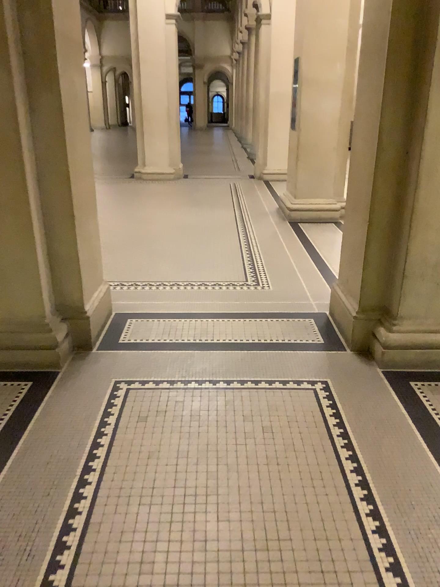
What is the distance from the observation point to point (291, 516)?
1.86 meters

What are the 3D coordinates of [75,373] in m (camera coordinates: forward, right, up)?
(2.84, -0.84, -0.51)

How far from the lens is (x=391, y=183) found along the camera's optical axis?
9.11 feet

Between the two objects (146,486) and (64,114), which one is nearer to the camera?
(146,486)

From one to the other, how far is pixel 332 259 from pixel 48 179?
298 centimetres

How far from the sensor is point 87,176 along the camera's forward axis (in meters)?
3.17

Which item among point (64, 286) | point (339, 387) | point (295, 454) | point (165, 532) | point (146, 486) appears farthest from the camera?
point (64, 286)

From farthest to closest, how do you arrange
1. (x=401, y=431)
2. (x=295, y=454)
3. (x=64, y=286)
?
(x=64, y=286) > (x=401, y=431) > (x=295, y=454)

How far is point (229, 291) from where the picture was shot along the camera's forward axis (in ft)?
13.6

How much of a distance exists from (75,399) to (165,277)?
6.49 ft

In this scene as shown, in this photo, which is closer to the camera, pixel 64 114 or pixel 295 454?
pixel 295 454

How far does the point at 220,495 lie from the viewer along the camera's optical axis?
1.96 m

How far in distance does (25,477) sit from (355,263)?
2147mm

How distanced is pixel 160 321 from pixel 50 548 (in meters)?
1.95

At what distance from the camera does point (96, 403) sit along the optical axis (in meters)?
2.55

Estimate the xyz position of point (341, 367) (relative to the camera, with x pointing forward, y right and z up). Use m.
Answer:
(2.94, 0.74, -0.48)

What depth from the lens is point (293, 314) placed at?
3.68 metres

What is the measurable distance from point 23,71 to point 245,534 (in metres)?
2.44

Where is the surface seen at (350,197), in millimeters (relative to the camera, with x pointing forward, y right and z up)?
(3027, 819, 559)

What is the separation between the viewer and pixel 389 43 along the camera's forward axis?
258 cm

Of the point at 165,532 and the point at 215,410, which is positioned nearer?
the point at 165,532

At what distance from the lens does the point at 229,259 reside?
192 inches

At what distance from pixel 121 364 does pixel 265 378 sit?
34.3 inches
